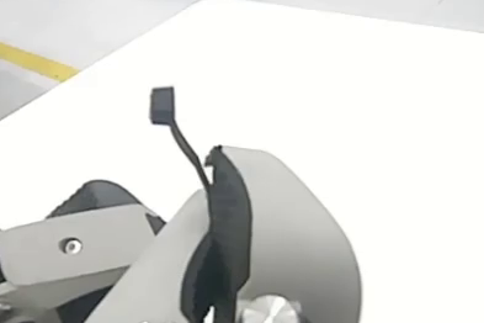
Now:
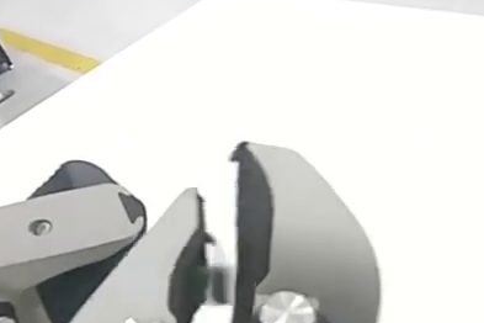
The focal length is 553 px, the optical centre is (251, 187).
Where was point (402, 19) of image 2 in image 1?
[389, 32]
